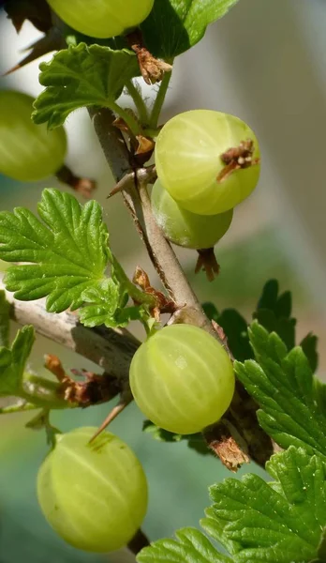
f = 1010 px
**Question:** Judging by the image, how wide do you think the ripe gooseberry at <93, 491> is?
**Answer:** 0.016 m.

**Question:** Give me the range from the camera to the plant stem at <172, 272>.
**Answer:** 0.144 m.

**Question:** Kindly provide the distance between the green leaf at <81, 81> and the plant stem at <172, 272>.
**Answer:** 0.030 m.

